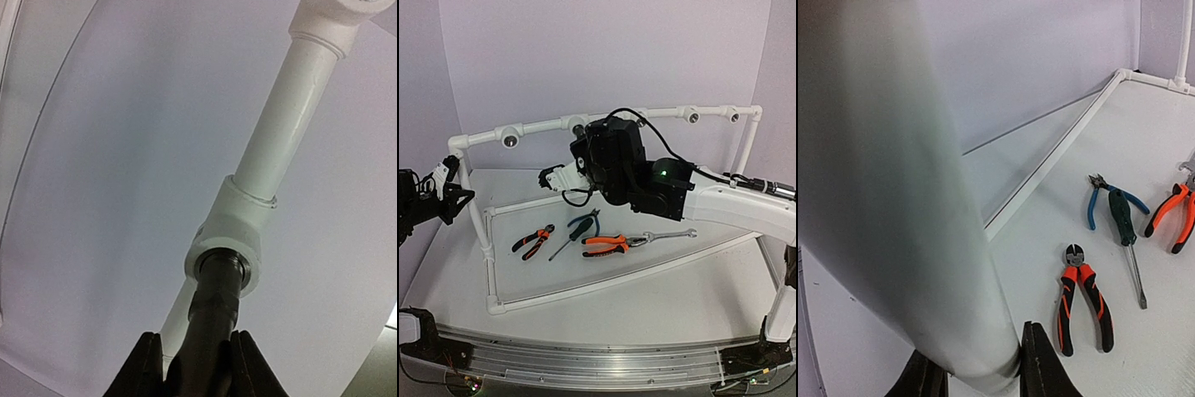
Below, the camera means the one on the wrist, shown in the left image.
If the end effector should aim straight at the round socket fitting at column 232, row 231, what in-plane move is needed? Move 1.8 centimeters to the right and 1.1 centimeters up.
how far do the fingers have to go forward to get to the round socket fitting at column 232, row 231 5.6 centimeters forward.
